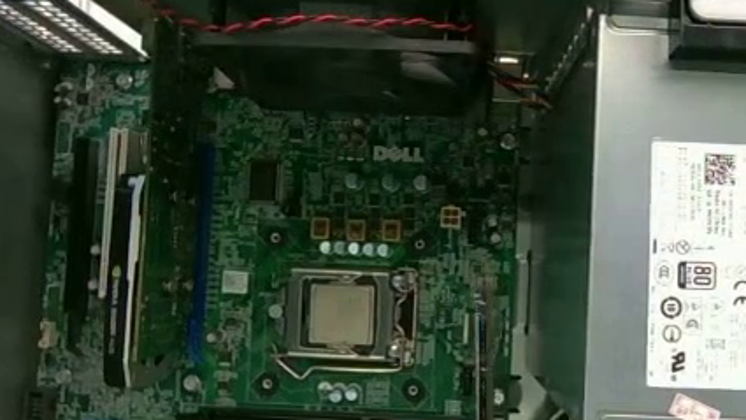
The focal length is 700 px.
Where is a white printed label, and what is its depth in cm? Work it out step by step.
Position in the image: (715, 294)
Edge pixels: (712, 388), (718, 145)
Apparent span = √((718 - 712)² + (388 - 145)²) = 243 px
Physical span ≈ 7.7 cm
Distance from the camera = focal length · physical span / apparent span = 700 · 7.7 / 243 = 22.2 cm
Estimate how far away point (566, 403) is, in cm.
24.7
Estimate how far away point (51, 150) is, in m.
0.365
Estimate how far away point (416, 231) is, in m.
0.361
